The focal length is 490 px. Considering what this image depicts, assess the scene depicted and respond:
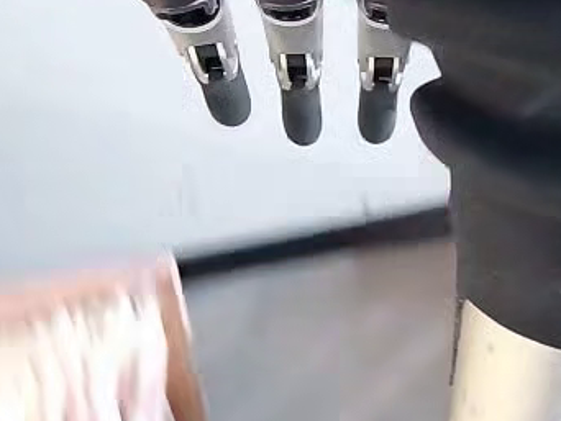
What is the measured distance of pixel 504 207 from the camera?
5.7 centimetres

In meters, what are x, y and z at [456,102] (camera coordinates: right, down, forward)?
(0.022, -0.013, 0.059)

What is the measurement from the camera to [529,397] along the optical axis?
68 mm

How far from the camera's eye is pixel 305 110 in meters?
0.191

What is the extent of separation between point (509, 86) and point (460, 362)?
0.162ft

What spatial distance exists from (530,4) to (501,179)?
19 millimetres

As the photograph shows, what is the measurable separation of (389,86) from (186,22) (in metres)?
0.065

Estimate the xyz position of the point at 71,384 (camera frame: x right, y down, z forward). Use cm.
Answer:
(-10.9, 9.2, 27.3)

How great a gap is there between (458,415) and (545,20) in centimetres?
6.8

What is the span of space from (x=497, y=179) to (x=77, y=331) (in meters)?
0.280

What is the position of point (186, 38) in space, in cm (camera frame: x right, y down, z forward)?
(-2.6, -4.9, 15.3)

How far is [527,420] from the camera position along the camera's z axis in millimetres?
71

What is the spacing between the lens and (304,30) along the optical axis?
155 mm

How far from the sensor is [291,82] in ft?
0.585

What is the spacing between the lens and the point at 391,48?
0.147 metres

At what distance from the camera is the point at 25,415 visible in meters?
0.243

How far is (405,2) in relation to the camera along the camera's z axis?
58mm
